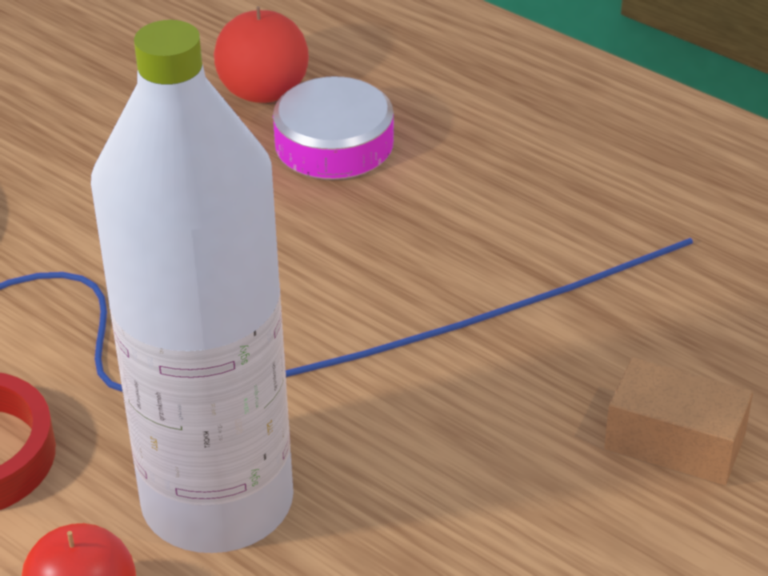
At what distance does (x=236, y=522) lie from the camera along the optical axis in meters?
0.953

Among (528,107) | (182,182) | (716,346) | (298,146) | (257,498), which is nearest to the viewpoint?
(182,182)

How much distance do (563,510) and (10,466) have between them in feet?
1.035

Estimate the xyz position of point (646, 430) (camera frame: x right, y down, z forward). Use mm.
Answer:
(151, 82, 997)

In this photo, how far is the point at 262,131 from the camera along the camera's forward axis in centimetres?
126.4

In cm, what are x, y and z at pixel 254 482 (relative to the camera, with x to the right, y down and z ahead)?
(-7.0, 10.6, 94.1)

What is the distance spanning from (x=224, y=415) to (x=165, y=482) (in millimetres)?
65

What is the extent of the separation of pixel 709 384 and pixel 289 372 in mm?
255

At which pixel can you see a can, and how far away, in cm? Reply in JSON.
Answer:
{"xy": [334, 128], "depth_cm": 120.6}

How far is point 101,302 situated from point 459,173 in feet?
0.898

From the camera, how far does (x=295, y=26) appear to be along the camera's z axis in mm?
1271

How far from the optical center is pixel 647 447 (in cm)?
100.5

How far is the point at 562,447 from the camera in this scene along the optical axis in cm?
102.4

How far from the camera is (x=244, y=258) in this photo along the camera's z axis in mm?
840

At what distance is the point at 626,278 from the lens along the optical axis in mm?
1138

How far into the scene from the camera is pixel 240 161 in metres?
0.822

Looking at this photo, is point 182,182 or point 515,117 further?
point 515,117

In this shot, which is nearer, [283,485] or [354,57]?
[283,485]
